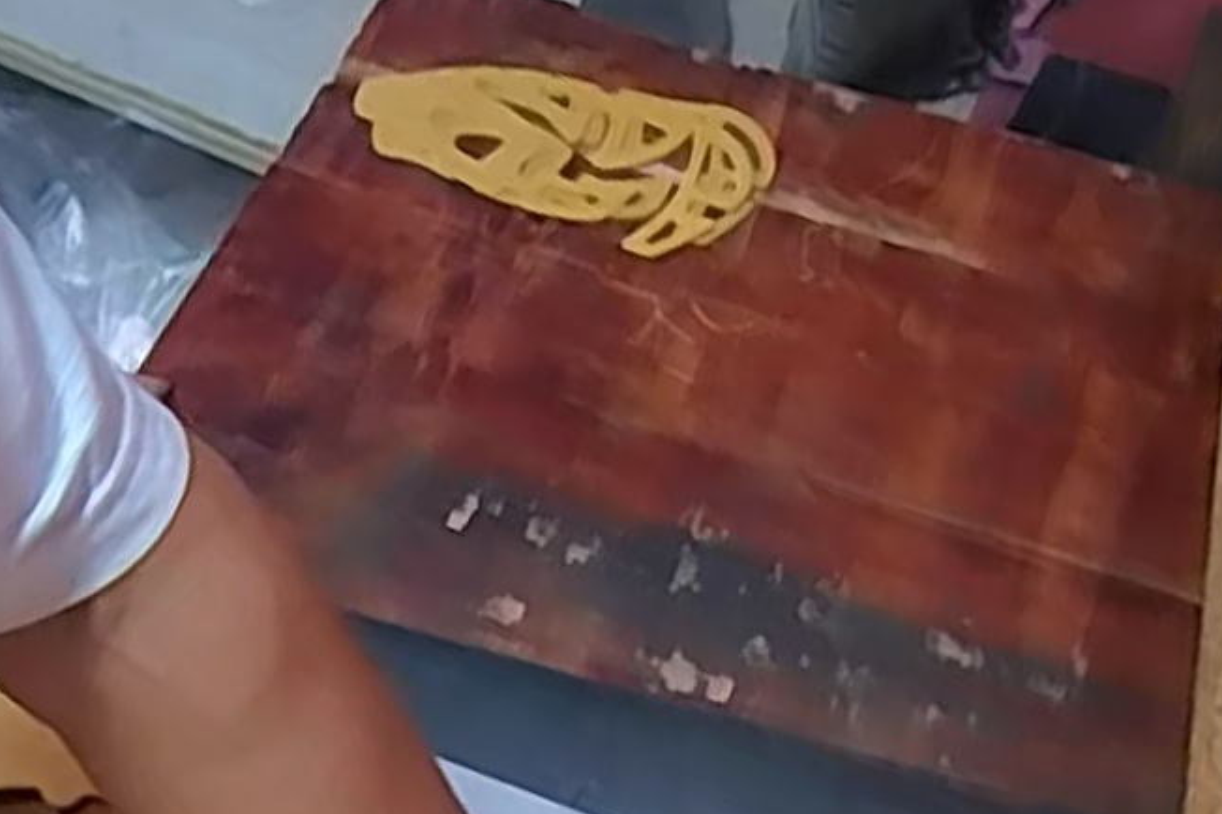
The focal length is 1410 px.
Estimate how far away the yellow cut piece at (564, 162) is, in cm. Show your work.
Edges: (352, 109), (768, 189)
Real span: about 24.5 cm
Span in the image = sqrt((768 - 352)^2 + (189 - 109)^2) = 424 px
Distance from the camera = focal length * real span / span in the image = 1410 * 24.5 / 424 = 81.5 cm
